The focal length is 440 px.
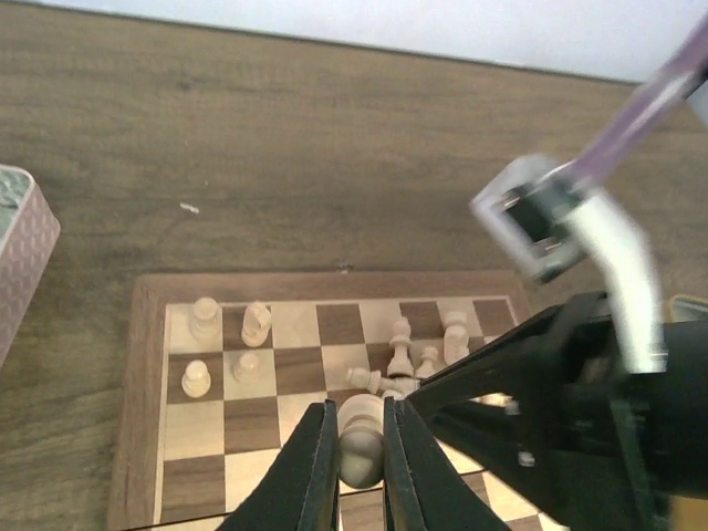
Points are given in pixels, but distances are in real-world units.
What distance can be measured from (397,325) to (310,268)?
8.4cm

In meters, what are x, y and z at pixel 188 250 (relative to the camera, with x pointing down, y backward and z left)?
(-0.014, -0.321, 0.126)

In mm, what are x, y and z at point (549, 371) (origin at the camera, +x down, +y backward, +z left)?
(32, -136, -60)

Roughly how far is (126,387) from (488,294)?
0.258m

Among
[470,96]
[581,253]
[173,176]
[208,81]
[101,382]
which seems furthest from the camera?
[470,96]

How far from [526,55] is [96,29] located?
53.9cm

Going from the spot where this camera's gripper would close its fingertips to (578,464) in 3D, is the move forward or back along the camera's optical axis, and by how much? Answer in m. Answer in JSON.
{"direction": "forward", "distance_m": 0.032}

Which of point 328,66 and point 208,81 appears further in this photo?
point 328,66

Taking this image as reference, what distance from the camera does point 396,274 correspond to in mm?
329

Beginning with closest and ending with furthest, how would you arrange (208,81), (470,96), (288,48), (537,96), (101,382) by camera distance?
(101,382), (208,81), (288,48), (470,96), (537,96)

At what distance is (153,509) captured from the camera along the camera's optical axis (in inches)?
8.47

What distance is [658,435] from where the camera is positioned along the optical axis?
0.128m

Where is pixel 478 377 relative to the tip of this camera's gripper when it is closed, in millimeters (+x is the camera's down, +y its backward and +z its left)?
(7, -71, -46)

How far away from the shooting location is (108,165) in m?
0.340

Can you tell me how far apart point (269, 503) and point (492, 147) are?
1.597ft

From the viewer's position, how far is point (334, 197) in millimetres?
384

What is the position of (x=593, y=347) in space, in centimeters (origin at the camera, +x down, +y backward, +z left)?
(2.7, -14.6, -8.0)

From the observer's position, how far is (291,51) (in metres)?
0.476

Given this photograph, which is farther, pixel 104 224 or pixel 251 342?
pixel 104 224

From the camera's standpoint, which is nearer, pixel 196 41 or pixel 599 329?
pixel 599 329

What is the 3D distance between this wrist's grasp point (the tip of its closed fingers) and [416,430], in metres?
0.024

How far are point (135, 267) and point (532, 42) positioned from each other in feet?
1.935

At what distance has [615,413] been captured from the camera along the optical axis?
116 mm

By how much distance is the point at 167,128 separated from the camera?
37.4 cm

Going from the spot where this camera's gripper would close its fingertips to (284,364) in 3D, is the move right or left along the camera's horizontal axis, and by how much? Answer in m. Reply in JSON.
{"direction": "left", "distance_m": 0.047}

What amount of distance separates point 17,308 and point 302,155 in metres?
0.245

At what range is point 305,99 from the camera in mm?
441
